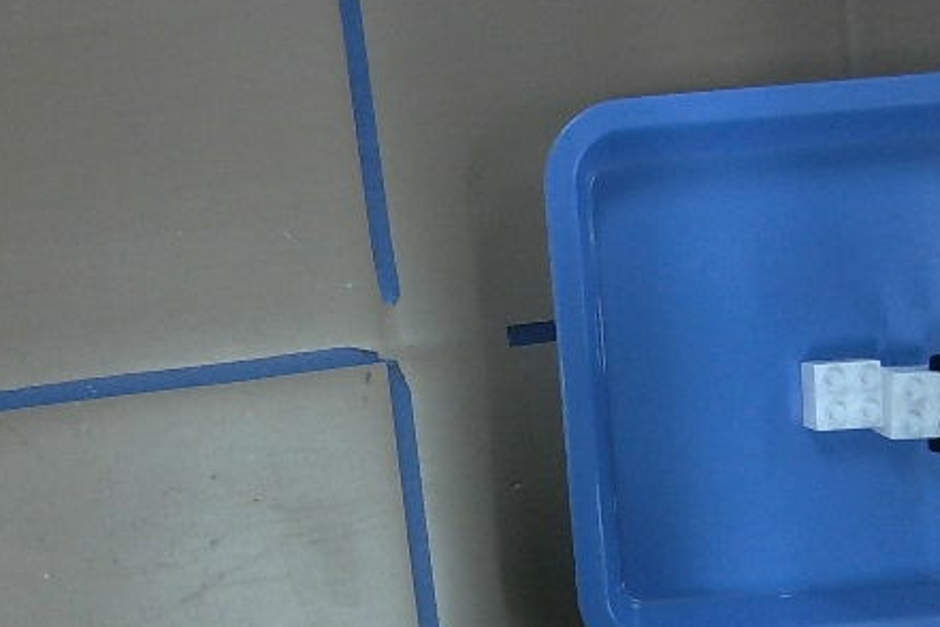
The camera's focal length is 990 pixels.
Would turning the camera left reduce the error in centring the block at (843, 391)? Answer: no
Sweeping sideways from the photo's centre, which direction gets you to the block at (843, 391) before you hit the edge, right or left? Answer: right
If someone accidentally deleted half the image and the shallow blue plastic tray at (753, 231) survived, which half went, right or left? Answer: left
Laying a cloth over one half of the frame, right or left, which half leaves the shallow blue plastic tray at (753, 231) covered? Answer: right
